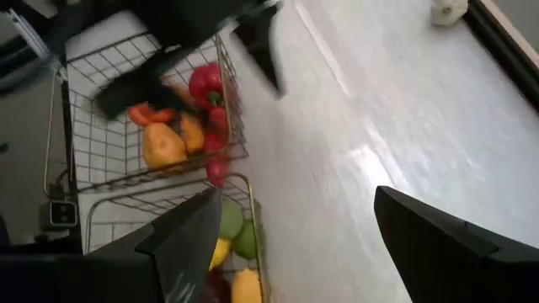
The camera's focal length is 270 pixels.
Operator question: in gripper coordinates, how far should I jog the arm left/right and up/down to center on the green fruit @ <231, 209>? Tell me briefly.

You'd move 0.067 metres left and 0.138 metres down.

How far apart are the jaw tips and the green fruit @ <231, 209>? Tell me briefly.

Around 0.262 metres to the green fruit @ <231, 209>.

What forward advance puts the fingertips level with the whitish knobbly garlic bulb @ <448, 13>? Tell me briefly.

Still 0.347 metres.

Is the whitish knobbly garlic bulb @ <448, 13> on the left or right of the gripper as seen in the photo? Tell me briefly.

From what I can see, right.

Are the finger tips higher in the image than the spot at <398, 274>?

Yes.

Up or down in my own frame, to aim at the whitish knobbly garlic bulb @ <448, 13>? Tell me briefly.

Looks like up.

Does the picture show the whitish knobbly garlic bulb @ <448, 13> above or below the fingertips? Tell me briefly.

In the picture, the whitish knobbly garlic bulb @ <448, 13> is above the fingertips.

